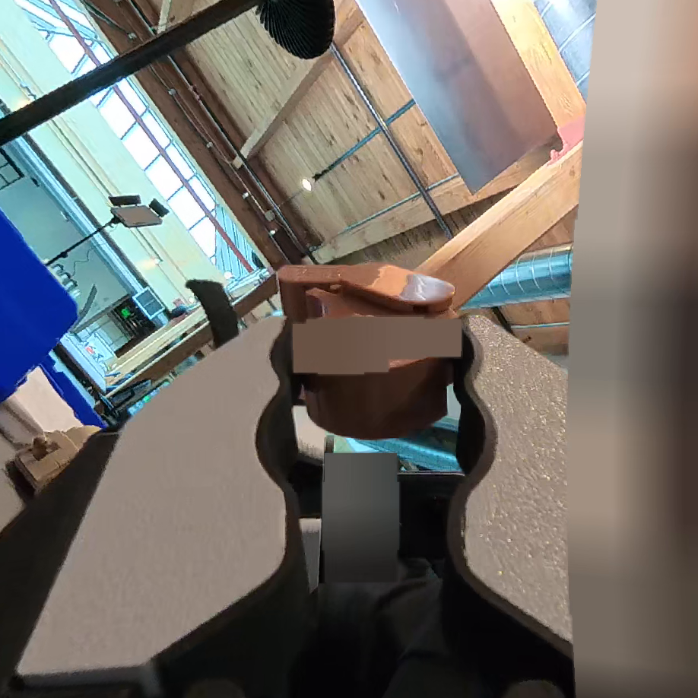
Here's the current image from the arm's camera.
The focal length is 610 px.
If I drew a straight line from the point at (519, 193) to the point at (353, 398), how long would it be? (in m) Around 2.36 meters.
the camera and the point at (501, 142) more than 1.1 meters apart? Yes.
Is the camera closer to the point at (353, 398) than to the point at (519, 193)? Yes.
